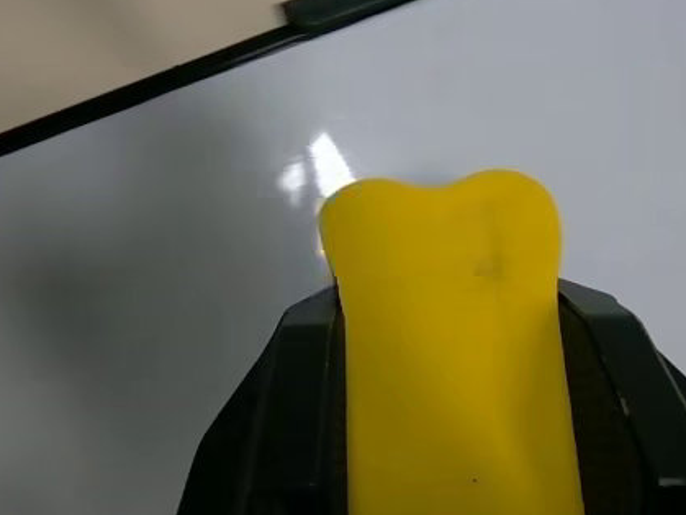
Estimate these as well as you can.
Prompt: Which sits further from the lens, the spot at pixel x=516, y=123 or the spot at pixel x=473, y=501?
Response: the spot at pixel x=516, y=123

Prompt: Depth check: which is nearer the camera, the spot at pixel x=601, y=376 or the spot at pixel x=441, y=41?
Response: the spot at pixel x=601, y=376

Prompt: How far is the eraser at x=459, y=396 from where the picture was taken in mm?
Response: around 81mm

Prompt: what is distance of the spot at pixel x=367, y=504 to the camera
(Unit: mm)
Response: around 77mm

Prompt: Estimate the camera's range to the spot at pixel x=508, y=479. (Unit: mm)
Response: around 77mm

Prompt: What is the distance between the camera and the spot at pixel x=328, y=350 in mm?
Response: around 79mm

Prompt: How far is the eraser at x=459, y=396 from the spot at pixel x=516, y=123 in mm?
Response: around 60mm

